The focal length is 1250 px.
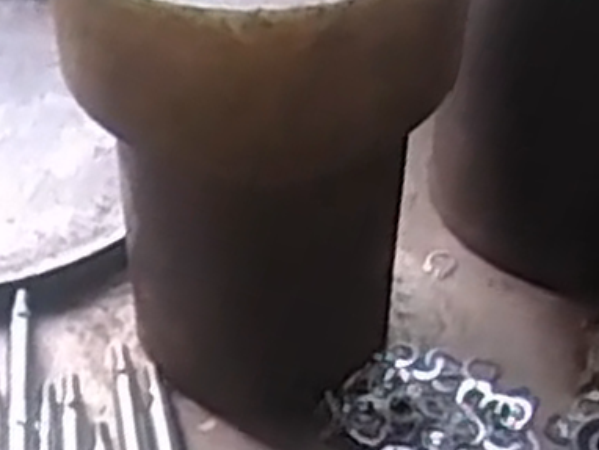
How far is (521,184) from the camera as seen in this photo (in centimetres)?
57.2

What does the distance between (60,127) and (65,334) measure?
0.384ft

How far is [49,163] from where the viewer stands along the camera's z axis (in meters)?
0.601

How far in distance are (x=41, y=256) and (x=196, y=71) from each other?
7.95 inches

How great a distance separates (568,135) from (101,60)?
0.759 ft

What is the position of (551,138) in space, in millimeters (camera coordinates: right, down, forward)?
(109, -38, 554)

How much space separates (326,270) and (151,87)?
0.119m

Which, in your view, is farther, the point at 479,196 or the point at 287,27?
the point at 479,196

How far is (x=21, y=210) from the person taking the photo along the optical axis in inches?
22.77

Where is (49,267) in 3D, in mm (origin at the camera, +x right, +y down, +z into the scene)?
(-112, 19, 556)

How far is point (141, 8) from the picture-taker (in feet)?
1.237

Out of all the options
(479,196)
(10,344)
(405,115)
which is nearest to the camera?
(405,115)

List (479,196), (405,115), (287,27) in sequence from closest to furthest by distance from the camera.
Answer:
(287,27)
(405,115)
(479,196)

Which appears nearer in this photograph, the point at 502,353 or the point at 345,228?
the point at 345,228

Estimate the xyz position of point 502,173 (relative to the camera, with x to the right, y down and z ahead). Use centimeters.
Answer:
(9.1, -2.3, 57.3)

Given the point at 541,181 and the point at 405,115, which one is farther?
the point at 541,181

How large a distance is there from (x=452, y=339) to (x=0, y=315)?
19.9 centimetres

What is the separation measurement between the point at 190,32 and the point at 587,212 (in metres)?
0.251

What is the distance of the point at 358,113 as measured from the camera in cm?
41.5

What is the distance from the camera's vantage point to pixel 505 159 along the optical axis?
568mm

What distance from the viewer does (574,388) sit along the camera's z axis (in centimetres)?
54.4

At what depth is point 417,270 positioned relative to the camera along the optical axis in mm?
587

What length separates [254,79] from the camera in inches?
15.14
